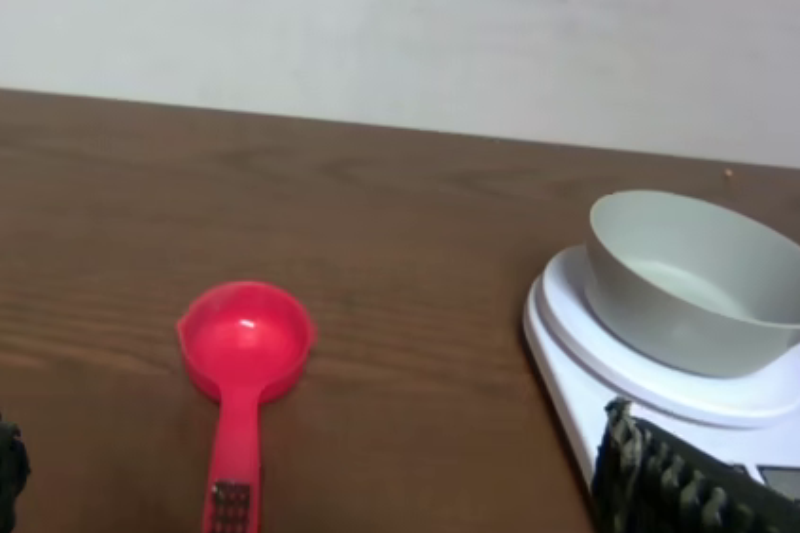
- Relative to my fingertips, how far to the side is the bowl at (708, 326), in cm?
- Right: 17.8 centimeters
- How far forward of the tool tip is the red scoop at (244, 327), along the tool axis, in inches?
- 8.0 inches
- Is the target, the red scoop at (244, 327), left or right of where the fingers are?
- Left
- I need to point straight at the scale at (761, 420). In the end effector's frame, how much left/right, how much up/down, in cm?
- Right: 21.6 centimeters, down: 13.8 centimeters
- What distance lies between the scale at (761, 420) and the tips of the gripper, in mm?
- 299 millimeters
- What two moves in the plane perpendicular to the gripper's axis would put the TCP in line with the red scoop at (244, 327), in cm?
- Left: 3.7 centimeters, down: 11.8 centimeters
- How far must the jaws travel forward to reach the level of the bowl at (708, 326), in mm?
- 158 millimeters
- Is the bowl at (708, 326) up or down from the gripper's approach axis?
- Down
